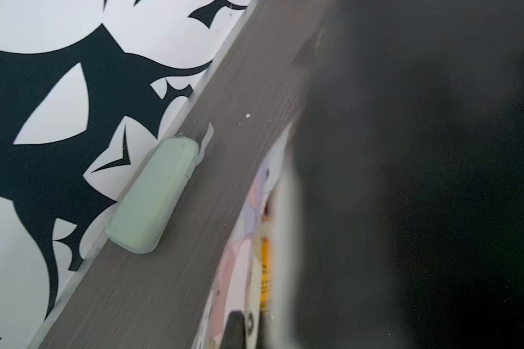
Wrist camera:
<question>Tell me: right or left, which way does the pale green case at pixel (140, 217) have to move to be centred across the width of the photo?</question>
<answer>right</answer>
<question>Is the pale green case at pixel (140, 217) more than 5 in in width? (yes/no)</question>
<answer>No</answer>
